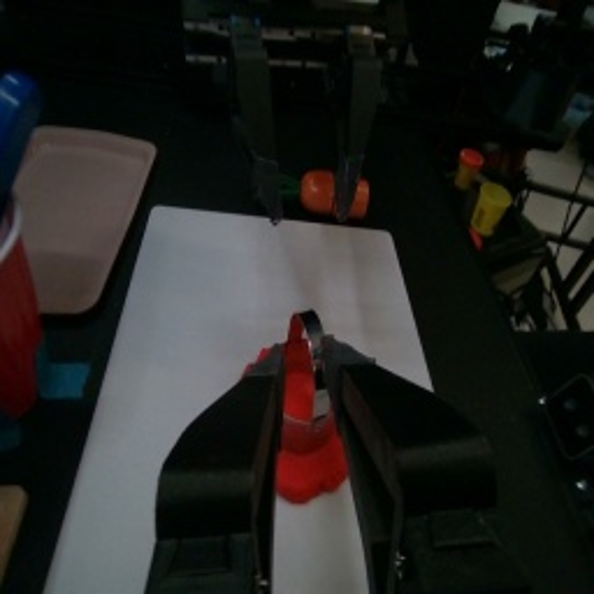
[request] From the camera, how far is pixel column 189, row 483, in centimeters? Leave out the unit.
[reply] 7.0
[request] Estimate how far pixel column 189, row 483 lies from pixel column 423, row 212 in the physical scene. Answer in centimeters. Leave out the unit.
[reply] 42.9
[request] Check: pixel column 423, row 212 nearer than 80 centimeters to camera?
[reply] yep
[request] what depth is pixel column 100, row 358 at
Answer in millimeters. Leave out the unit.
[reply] 286
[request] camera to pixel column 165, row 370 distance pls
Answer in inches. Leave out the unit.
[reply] 11.3
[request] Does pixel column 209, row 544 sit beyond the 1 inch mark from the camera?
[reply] yep
